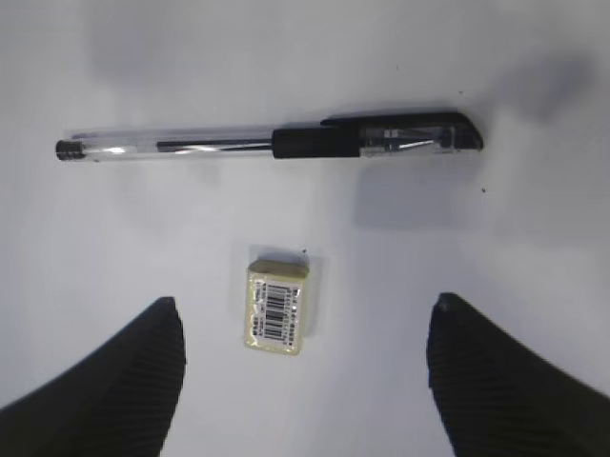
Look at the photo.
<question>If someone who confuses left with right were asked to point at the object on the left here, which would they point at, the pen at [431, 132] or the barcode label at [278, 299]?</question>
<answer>The pen.</answer>
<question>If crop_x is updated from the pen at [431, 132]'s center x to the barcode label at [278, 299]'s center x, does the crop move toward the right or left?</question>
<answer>Left.</answer>
